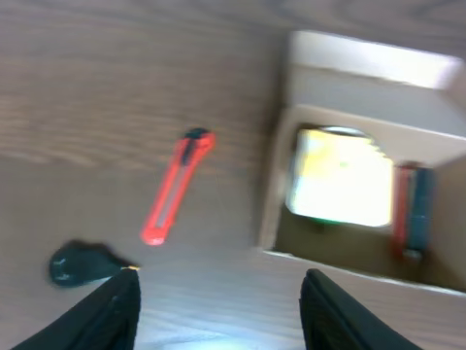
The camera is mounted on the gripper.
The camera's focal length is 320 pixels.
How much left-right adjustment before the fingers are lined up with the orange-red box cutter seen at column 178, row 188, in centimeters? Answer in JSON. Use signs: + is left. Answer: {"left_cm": 4.8}
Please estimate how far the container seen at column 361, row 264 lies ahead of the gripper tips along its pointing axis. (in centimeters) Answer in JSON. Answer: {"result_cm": 20.5}
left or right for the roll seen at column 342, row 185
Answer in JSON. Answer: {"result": "right"}
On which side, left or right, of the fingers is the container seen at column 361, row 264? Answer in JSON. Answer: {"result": "right"}
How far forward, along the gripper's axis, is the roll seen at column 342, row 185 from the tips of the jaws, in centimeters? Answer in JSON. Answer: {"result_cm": 17.2}
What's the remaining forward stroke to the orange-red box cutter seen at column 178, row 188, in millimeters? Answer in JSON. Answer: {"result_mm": 263}
